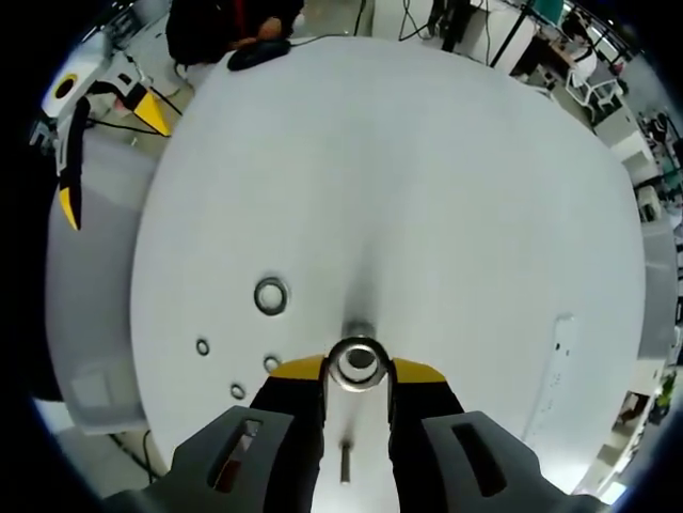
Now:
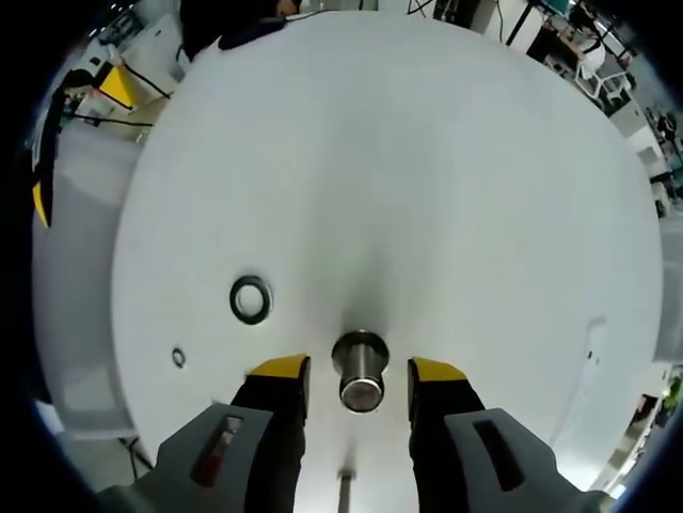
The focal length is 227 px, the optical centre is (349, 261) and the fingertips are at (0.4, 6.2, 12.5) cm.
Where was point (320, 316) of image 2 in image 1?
[328, 308]
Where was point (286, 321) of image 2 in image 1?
[300, 312]
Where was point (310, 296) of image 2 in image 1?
[319, 292]
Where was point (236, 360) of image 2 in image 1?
[257, 346]
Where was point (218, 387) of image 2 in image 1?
[239, 371]
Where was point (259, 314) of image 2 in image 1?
[278, 307]
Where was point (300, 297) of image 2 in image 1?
[312, 293]
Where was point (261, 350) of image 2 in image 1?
[280, 337]
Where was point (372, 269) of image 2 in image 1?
[368, 272]
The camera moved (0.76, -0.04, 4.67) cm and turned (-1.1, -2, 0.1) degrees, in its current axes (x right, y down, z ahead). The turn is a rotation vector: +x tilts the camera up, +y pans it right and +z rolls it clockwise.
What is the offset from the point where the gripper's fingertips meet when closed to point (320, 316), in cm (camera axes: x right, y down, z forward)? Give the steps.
In image 1: (328, 308)
Lens distortion: small
Without the rotation = (328, 308) rotated by (1.1, 2, -0.1) degrees = (336, 303)
Disparity in x = 336 - 320 = 16 px
Pixels from centre = 336 - 349 = -13 px
Depth = (focal length * move right - pixels from centre * move ahead) / disparity = (227 * 0.76 - (-13) * 4.67) / 16 = (172.52 - (-60.71)) / 16 = 233.23 / 16 = 14.6 cm
Right of the camera: about -1.9 cm
Down from the camera: about 3.7 cm
From the fingertips = (right, down, depth) - fingertips = (-1.9, 3.7, 14.6) - (0.4, 6.2, 12.5) = (-2.3, -2.5, 2.1) cm
Between the fingers? no
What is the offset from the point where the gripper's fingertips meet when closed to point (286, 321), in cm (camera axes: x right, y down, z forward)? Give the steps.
In image 1: (300, 312)
Lens distortion: small
Without the rotation = (300, 312) rotated by (1.1, 2, -0.1) degrees = (309, 307)
Disparity in x = 309 - 286 = 23 px
Pixels from centre = 309 - 349 = -40 px
Depth = (focal length * move right - pixels from centre * move ahead) / disparity = (227 * 0.76 - (-40) * 4.67) / 23 = (172.52 - (-186.8)) / 23 = 359.32 / 23 = 15.6 cm
Right of the camera: about -4.6 cm
Down from the camera: about 4.4 cm
From the fingertips = (right, down, depth) - fingertips = (-4.6, 4.4, 15.6) - (0.4, 6.2, 12.5) = (-5.0, -1.8, 3.1) cm
Between the fingers? no
